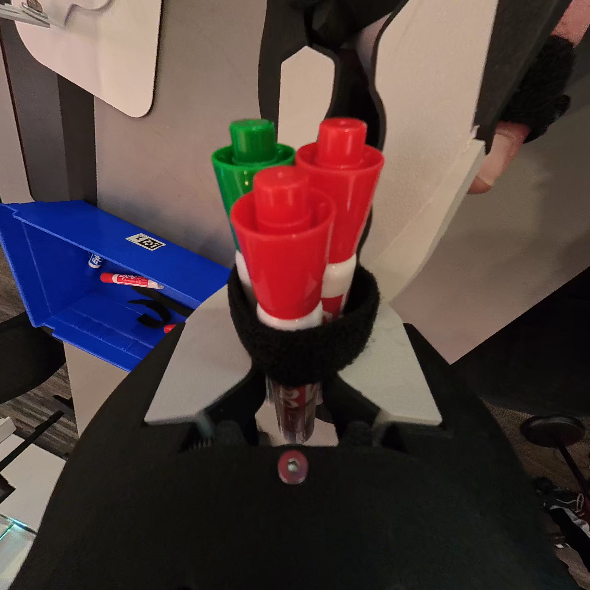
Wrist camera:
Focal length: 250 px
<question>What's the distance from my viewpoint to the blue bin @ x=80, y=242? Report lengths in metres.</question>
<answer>0.285</answer>
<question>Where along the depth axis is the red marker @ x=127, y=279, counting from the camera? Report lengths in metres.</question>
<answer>0.411</answer>
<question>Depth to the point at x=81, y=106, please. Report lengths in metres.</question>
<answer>0.303</answer>
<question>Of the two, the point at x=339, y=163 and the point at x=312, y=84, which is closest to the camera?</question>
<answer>point at x=339, y=163</answer>
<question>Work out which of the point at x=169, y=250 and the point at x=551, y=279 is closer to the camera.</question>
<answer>point at x=551, y=279</answer>
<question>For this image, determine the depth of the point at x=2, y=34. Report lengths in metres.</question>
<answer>0.284</answer>
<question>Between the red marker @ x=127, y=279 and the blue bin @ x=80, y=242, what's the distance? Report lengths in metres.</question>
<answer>0.134</answer>
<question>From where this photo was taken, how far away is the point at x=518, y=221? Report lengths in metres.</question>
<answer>0.252</answer>
